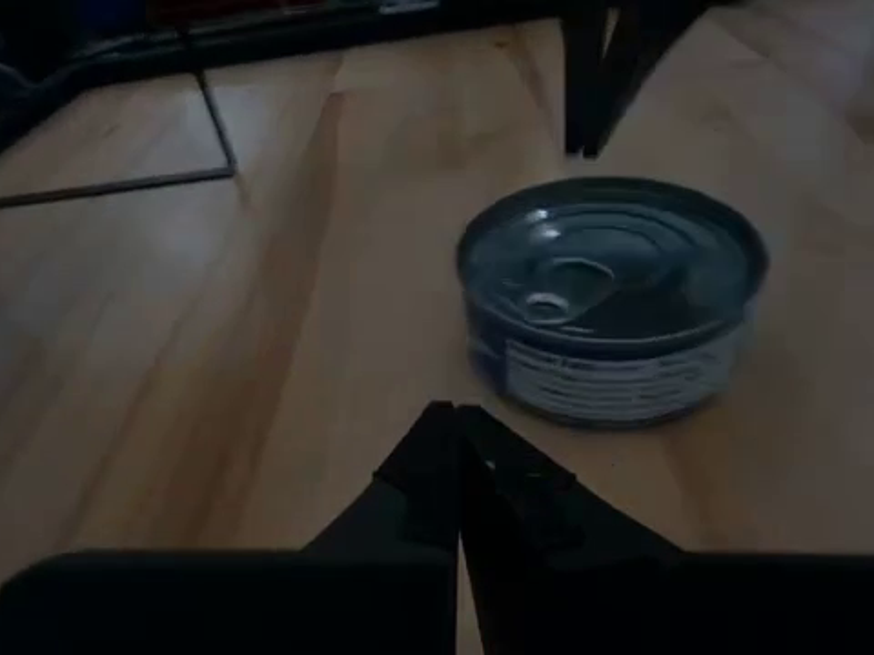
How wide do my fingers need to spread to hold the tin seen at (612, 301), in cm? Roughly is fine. 7
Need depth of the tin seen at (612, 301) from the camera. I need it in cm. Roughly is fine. 15
